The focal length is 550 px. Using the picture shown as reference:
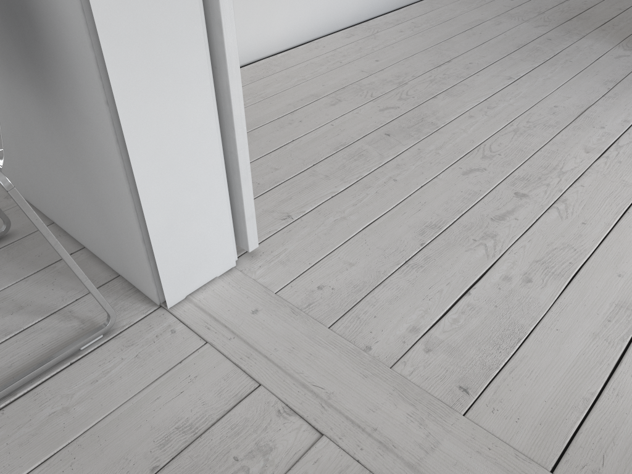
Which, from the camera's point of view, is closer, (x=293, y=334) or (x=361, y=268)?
(x=293, y=334)

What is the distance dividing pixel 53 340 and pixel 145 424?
341 millimetres

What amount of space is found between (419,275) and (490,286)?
17 cm

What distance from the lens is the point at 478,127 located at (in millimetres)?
2019

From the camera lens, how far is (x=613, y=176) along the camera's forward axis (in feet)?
5.68

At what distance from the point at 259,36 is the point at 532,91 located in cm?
129

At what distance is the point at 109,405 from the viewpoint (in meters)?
1.08

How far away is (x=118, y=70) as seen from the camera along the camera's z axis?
960 mm

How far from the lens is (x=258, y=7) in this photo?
2.58 m

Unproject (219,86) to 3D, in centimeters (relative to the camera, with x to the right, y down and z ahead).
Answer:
(-21, -32, 117)

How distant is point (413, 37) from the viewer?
2.86 meters

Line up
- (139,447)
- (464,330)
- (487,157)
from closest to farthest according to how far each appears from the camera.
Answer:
(139,447), (464,330), (487,157)

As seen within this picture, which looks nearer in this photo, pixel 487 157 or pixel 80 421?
pixel 80 421

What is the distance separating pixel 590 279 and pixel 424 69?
145cm

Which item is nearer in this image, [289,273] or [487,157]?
[289,273]

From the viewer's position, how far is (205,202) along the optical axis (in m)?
1.24

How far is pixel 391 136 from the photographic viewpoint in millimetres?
1973

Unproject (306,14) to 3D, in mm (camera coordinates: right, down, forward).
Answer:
(-49, -1139, 2826)

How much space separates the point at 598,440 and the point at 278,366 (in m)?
0.62

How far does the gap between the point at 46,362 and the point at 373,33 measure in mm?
2410

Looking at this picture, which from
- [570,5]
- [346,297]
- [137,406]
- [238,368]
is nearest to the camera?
[137,406]

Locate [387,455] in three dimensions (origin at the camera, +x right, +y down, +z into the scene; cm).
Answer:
(13, 40, 98)

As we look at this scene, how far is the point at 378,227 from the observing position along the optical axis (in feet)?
5.05
